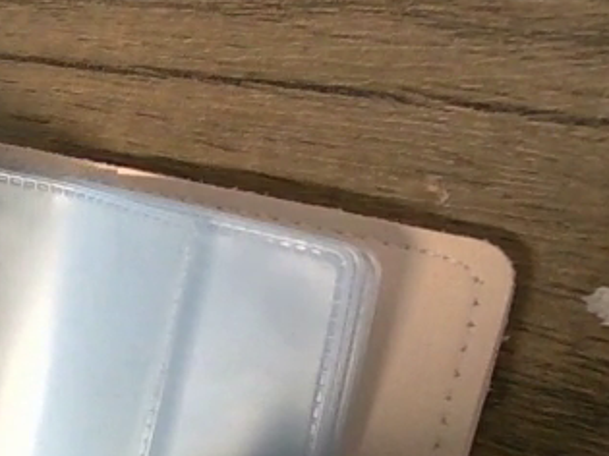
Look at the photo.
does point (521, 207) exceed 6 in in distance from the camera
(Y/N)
N
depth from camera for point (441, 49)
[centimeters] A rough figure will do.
10 cm
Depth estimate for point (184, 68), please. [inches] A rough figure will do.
5 in
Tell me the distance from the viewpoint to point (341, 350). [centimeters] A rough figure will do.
9 cm
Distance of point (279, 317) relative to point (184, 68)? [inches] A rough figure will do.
2 in
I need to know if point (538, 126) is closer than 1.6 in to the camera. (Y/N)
N
